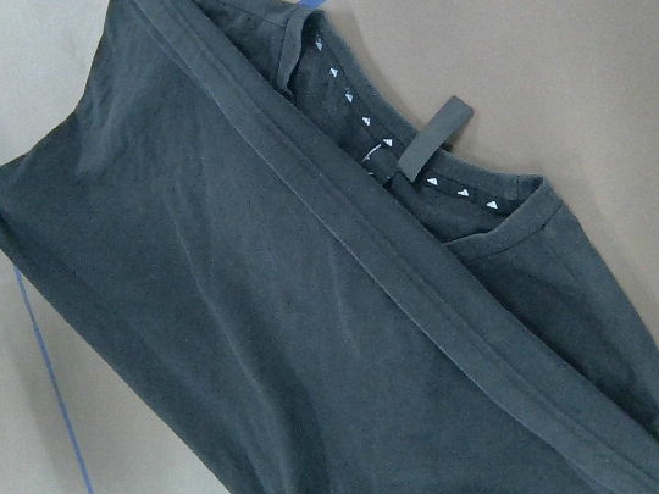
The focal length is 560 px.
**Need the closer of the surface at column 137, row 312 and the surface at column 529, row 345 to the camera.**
the surface at column 529, row 345

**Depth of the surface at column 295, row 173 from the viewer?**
roughly 36.9 cm

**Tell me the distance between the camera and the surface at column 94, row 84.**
roughly 48.4 cm

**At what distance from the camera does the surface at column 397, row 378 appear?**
roughly 36.9 cm

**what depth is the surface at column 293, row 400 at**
roughly 42.3 cm

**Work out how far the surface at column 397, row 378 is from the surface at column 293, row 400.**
roughly 9.3 cm

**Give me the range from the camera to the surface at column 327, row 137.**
roughly 36.1 cm

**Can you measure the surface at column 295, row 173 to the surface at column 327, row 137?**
roughly 3.2 cm

